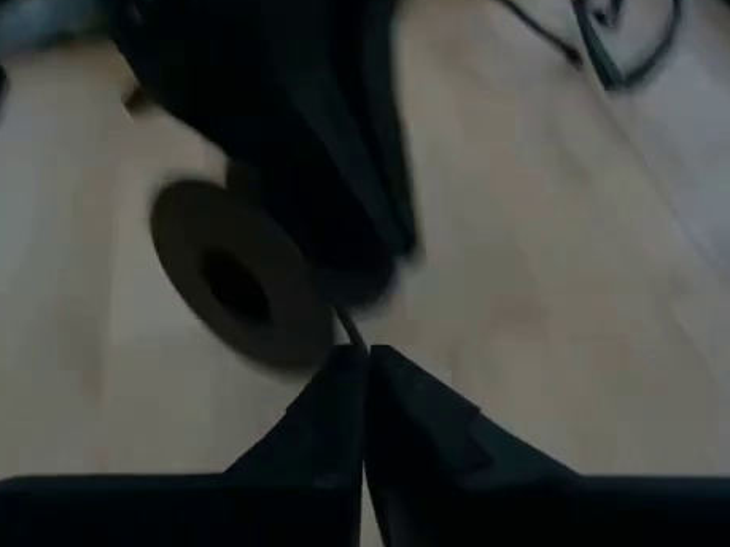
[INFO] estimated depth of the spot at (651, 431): 17.5 centimetres
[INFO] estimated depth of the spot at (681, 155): 24.2 centimetres
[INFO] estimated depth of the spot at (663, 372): 18.6 centimetres
